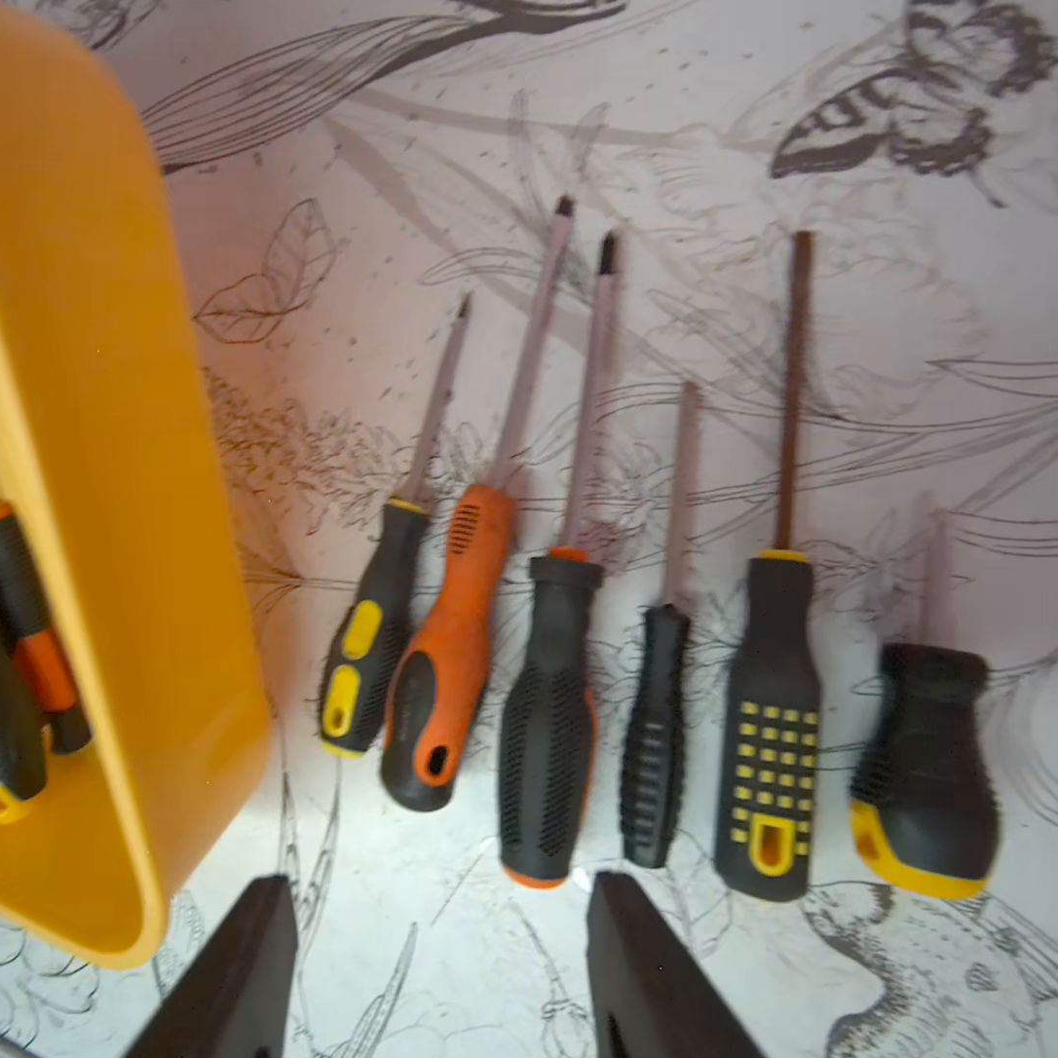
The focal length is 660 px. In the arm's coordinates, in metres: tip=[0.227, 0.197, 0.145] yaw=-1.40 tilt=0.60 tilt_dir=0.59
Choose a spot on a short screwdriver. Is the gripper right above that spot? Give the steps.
Short screwdriver: pixel (438, 685)
Where the gripper would land: (538, 751)
Offset right in the image ≈ -0.030 m
Offset up in the image ≈ 0.017 m
Image right, in the arm's axes = (cos(yaw), sin(yaw)) = (cos(-1.40), sin(-1.40)) = (0.170, -0.985)
Image up, in the arm's axes = (-sin(yaw), cos(yaw)) = (0.985, 0.170)
Move = offset right × image right + offset up × image up = -0.030 × (0.170, -0.985) + 0.017 × (0.985, 0.170) = (0.012, 0.032) m
Target = tip + move = (0.227, 0.197) + (0.012, 0.032) = (0.239, 0.229) m
Length of the move = √(0.012² + 0.032²) = 0.034 m
Lined up (within 0.02 m)? 0.034 ≥ 0.02, so no
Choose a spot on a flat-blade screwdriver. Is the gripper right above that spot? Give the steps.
Flat-blade screwdriver: pixel (770, 734)
Where the gripper would land: (538, 751)
Offset right in the image ≈ 0.065 m
Offset up in the image ≈ 0.008 m
Image right, in the arm's axes = (cos(yaw), sin(yaw)) = (cos(-1.40), sin(-1.40)) = (0.170, -0.985)
Image up, in the arm's axes = (-sin(yaw), cos(yaw)) = (0.985, 0.170)
Move = offset right × image right + offset up × image up = 0.065 × (0.170, -0.985) + 0.008 × (0.985, 0.170) = (0.019, -0.063) m
Target = tip + move = (0.227, 0.197) + (0.019, -0.063) = (0.246, 0.134) m
Length of the move = √(0.019² + (-0.063)²) = 0.066 m
Lined up (within 0.02 m)? 0.066 ≥ 0.02, so no
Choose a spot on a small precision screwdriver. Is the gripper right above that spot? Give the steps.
Small precision screwdriver: pixel (373, 632)
Where the gripper would land: (538, 751)
Offset right in the image ≈ -0.056 m
Offset up in the image ≈ 0.032 m
Image right, in the arm's axes = (cos(yaw), sin(yaw)) = (cos(-1.40), sin(-1.40)) = (0.170, -0.985)
Image up, in the arm's axes = (-sin(yaw), cos(yaw)) = (0.985, 0.170)
Move = offset right × image right + offset up × image up = -0.056 × (0.170, -0.985) + 0.032 × (0.985, 0.170) = (0.022, 0.061) m
Target = tip + move = (0.227, 0.197) + (0.022, 0.061) = (0.249, 0.258) m
Length of the move = √(0.022² + 0.061²) = 0.065 m
Lined up (within 0.02 m)? 0.065 ≥ 0.02, so no
